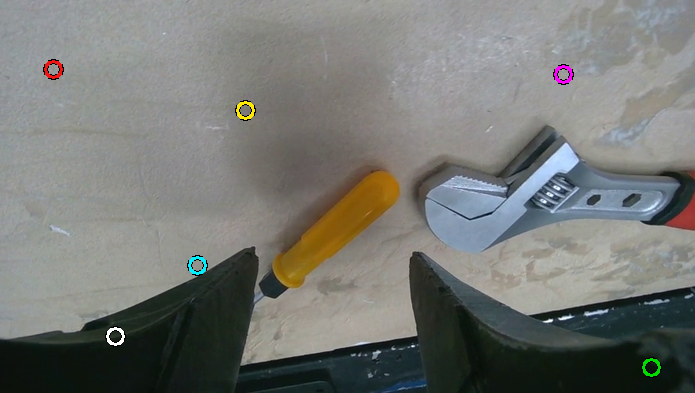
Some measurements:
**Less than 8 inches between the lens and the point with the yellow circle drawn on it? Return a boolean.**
true

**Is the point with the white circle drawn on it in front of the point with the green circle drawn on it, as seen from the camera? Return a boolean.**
false

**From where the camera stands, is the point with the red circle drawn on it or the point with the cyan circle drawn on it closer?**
It's the point with the red circle drawn on it.

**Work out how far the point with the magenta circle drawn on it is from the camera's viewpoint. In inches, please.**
5.4 inches, roughly.

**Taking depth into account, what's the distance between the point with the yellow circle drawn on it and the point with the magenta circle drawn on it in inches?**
That's roughly 4.9 inches.

